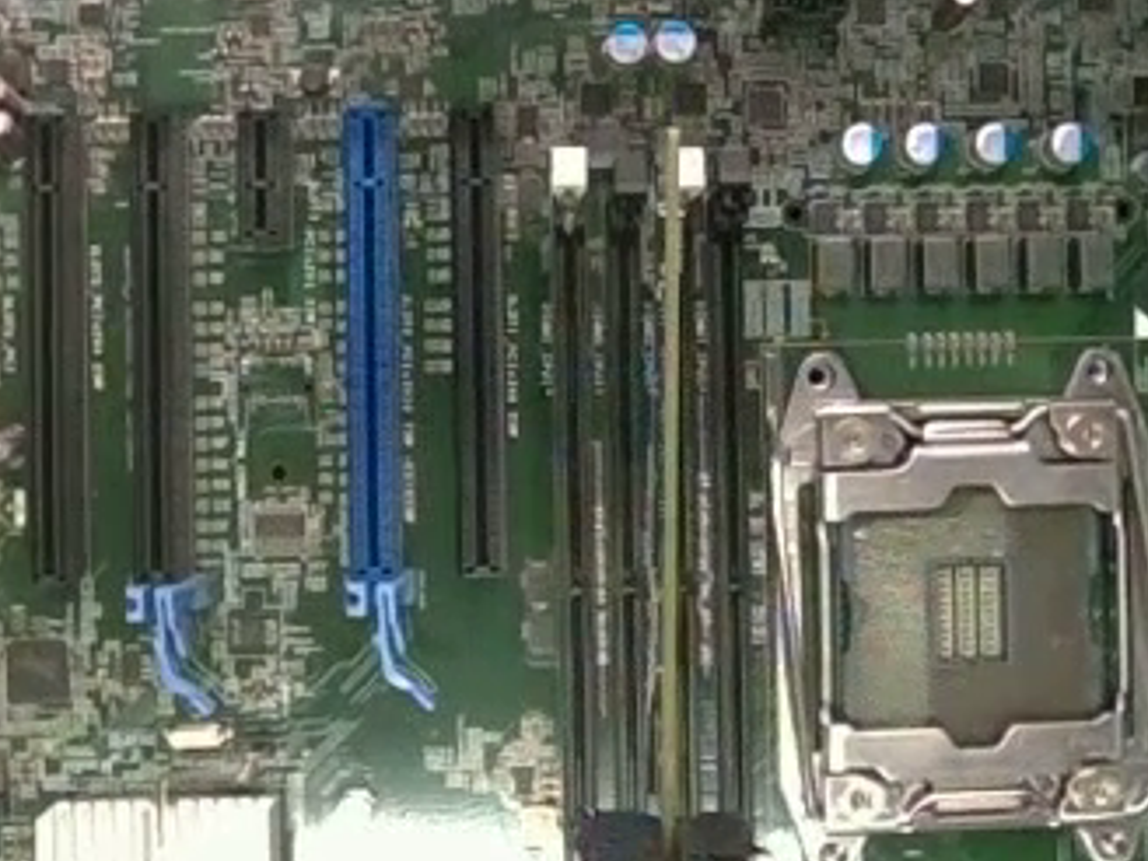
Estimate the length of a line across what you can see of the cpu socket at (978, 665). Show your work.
Physical span: about 8.4 cm
Endpoints: (975, 402), (980, 829)
Span in pixels = sqrt((980 - 975)^2 + (829 - 402)^2) = 427 px
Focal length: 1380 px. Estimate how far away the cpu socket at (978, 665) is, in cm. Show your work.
Depth = focal length * physical span / span in pixels = 1380 * 8.4 / 427 = 27.1 cm
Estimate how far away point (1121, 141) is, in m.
0.28
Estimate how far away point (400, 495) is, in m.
0.27
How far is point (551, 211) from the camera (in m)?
0.28
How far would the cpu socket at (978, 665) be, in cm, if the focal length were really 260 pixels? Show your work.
Depth = focal length * physical span / span in pixels = 260 * 8.4 / 427 = 5.1 cm
